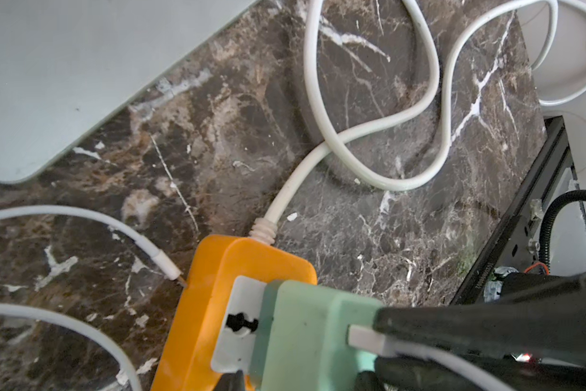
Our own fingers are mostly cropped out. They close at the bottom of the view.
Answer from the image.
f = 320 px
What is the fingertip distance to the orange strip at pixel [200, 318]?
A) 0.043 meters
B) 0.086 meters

A

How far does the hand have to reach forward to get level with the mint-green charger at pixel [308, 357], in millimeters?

6 millimeters

